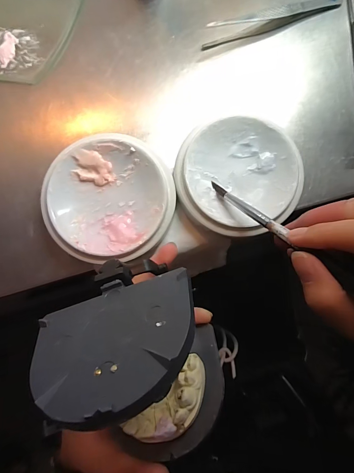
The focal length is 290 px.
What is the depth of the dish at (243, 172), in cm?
21.4
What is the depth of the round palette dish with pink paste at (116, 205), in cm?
21.0
